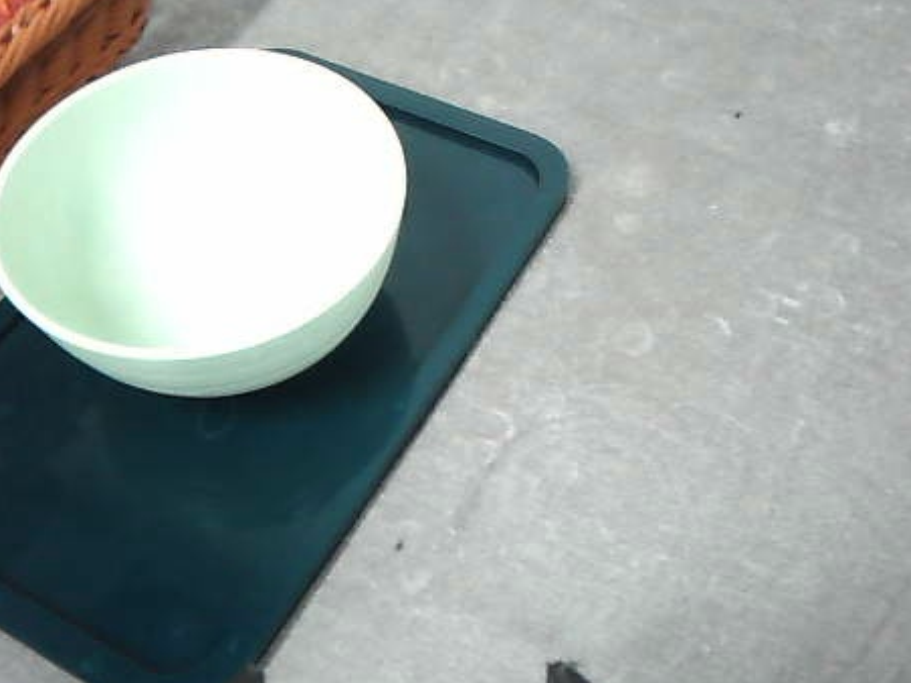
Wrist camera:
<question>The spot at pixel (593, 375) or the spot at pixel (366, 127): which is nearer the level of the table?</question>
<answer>The spot at pixel (593, 375) is lower.</answer>
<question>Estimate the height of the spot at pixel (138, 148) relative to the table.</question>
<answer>Its height is 5 cm.</answer>
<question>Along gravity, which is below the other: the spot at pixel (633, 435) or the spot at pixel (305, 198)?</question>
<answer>The spot at pixel (633, 435) is lower.</answer>
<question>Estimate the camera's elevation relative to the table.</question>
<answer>The camera is at 27 cm.</answer>
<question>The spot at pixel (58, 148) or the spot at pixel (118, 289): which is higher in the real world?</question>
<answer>It's the spot at pixel (58, 148).</answer>
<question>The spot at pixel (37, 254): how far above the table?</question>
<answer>It's 5 cm up.</answer>
